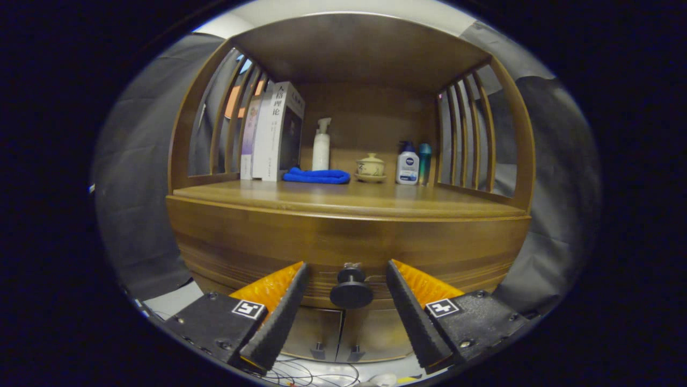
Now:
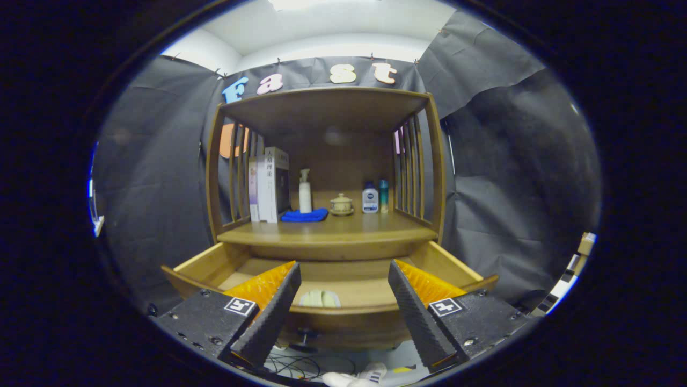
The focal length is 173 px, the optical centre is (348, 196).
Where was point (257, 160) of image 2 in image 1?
[262, 97]
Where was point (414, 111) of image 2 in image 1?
[473, 67]
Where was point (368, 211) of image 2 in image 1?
[405, 181]
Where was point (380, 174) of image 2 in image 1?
[422, 138]
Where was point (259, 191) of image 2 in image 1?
[257, 136]
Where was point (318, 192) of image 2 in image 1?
[338, 150]
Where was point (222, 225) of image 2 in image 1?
[188, 176]
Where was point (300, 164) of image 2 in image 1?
[319, 114]
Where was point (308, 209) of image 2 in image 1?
[324, 168]
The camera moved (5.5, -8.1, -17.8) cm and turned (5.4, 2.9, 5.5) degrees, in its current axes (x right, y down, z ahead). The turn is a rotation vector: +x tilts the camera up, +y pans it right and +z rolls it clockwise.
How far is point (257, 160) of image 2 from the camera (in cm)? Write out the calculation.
Same point in image 1: (262, 97)
Lens distortion: too large to triangulate
Depth by eye: about 49.3 cm
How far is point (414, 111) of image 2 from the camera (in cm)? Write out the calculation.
Same point in image 1: (473, 67)
Lens distortion: too large to triangulate
Depth by eye: about 41.5 cm
